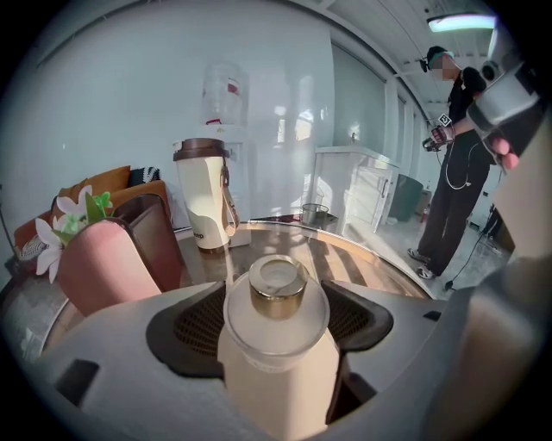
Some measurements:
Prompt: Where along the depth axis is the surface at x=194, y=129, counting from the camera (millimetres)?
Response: 793 millimeters

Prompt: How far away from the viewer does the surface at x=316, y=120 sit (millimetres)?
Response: 1099 millimeters

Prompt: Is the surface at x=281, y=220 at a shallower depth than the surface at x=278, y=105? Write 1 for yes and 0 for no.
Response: 0

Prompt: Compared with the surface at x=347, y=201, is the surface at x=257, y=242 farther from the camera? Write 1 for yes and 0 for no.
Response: 0

